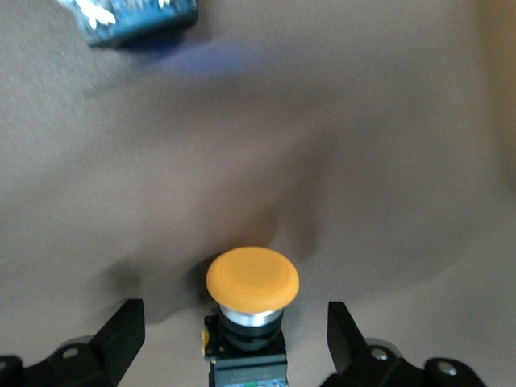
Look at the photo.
sensor-to-yellow button at 250,280 distance (meters) = 0.129
width across the yellow button at 250,280 (meters) = 0.038
